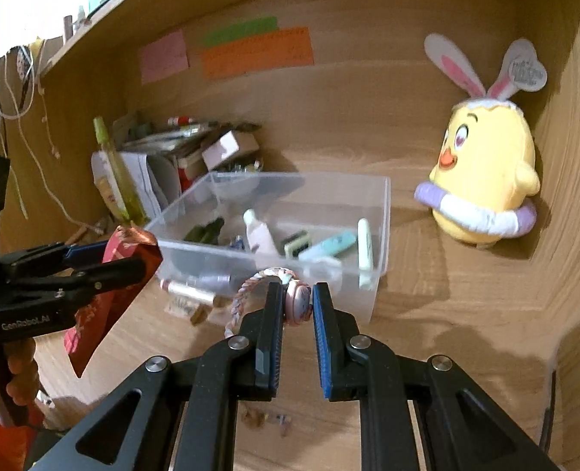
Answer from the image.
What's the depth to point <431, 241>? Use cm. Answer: 30.3 cm
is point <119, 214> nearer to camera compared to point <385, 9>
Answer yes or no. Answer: No
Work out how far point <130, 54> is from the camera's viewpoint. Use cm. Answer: 41.3 cm
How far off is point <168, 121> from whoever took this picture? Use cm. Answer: 47.9 cm
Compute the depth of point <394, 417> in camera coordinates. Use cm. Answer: 4.6 cm
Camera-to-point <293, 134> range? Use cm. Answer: 42.6 cm
